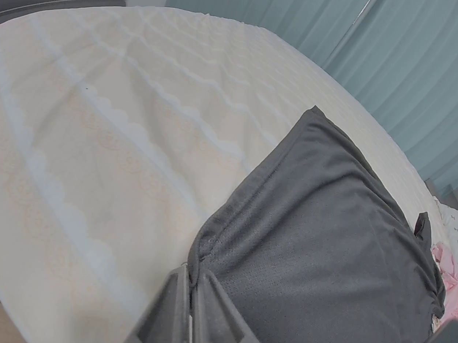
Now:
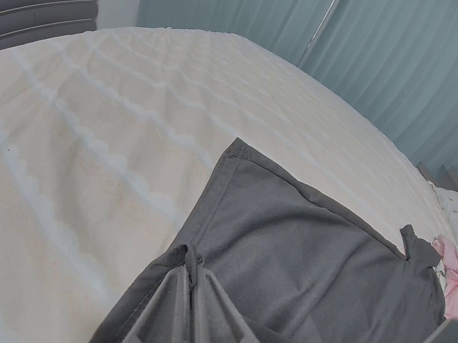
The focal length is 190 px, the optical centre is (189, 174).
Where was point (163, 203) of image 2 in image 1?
[230, 148]
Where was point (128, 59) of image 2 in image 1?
[178, 36]
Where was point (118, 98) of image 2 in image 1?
[179, 66]
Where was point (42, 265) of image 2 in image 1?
[134, 179]
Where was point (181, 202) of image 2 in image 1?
[243, 151]
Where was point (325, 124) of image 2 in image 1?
[346, 121]
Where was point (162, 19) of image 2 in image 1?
[191, 6]
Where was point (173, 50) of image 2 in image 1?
[215, 35]
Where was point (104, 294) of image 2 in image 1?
[193, 208]
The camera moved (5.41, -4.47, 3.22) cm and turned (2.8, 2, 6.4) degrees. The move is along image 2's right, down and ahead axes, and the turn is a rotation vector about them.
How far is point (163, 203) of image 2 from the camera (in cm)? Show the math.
Same point in image 1: (230, 148)
Lens distortion: small
Corrected for the turn = (230, 148) rotated by (-2.8, -2, -6.4) degrees = (220, 154)
Disparity in x = 220 − 163 = 57 px
Pixels from centre = 220 − 189 = 31 px
Depth = (focal length × move right − pixels from centre × move ahead) ÷ disparity = (190 × 5.41 − 31 × 3.22) ÷ 57 = (1027.9 − 99.82) ÷ 57 = 928.08 ÷ 57 = 16.3 cm
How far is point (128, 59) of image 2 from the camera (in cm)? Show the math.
Same point in image 1: (178, 36)
Lens distortion: too large to triangulate
Estimated depth ≈ 32.8 cm
